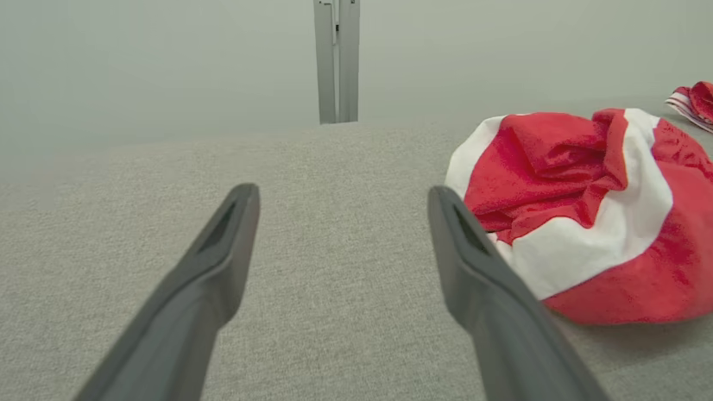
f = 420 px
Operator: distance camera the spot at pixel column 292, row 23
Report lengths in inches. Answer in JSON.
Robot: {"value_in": 28.6}
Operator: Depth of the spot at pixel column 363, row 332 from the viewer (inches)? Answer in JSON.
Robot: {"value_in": 9.7}
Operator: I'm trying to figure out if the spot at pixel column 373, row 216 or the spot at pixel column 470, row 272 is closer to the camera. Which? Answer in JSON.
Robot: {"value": "spot at pixel column 470, row 272"}
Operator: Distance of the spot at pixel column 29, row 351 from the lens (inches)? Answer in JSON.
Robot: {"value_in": 9.0}
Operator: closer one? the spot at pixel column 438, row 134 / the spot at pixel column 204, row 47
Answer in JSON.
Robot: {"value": "spot at pixel column 438, row 134"}
